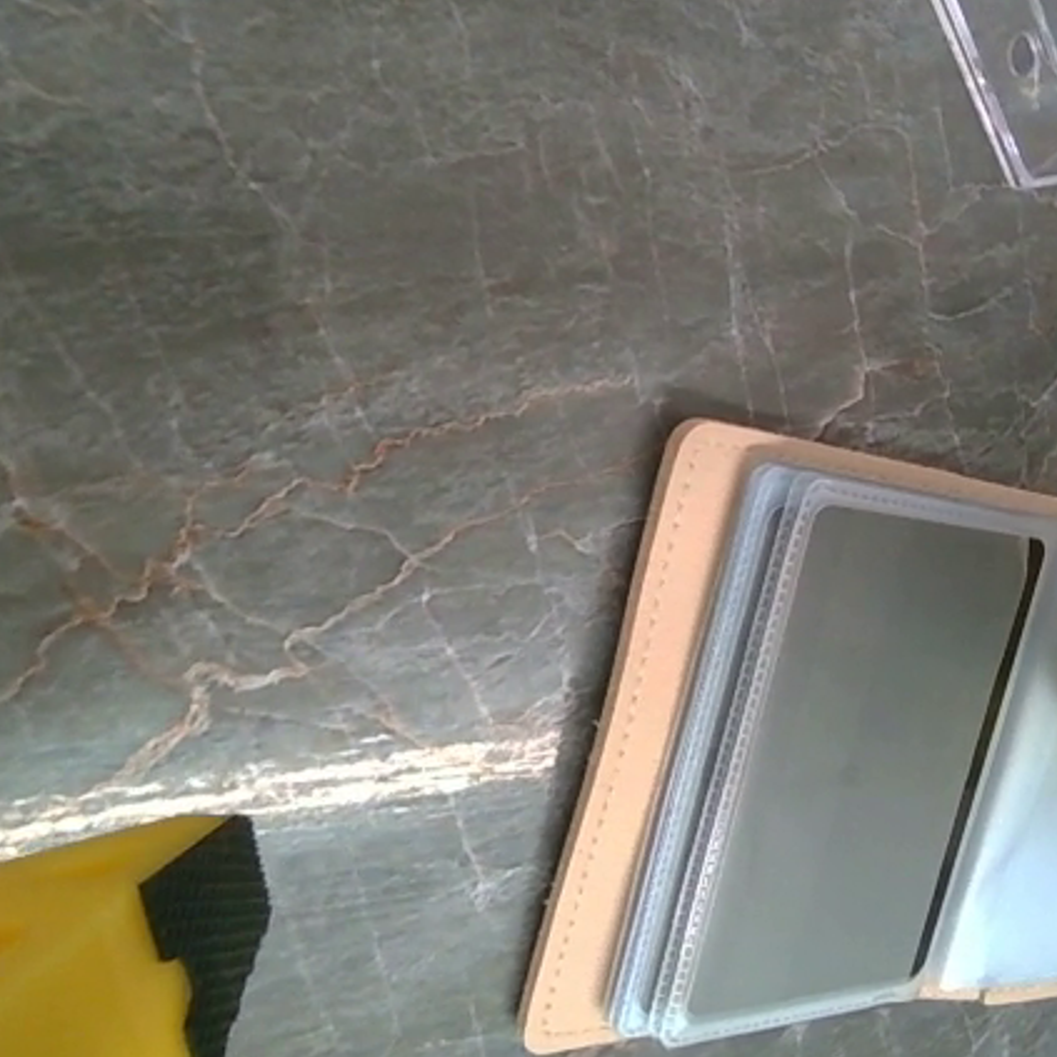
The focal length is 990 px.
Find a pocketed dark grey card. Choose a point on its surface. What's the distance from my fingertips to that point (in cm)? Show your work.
Where the fingertips would meet: pixel (685, 863), depth ≈ 9.4 cm
Pocketed dark grey card: pixel (903, 620), depth ≈ 16.4 cm
Forward = object depth - fingertip depth = 16.4 - 9.4 = 7.0 cm
Right of the fingertips ≈ 3.7 cm
Down from the fingertips ≈ -1.4 cm
Total distance = √(forward² + right² + down²) = √(7.0² + 3.7² + (-1.4)²) = 8.0 cm
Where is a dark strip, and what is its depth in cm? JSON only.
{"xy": [1038, 548], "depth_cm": 17.5}
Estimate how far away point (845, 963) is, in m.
0.180
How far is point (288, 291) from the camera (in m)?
0.117
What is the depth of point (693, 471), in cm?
14.3
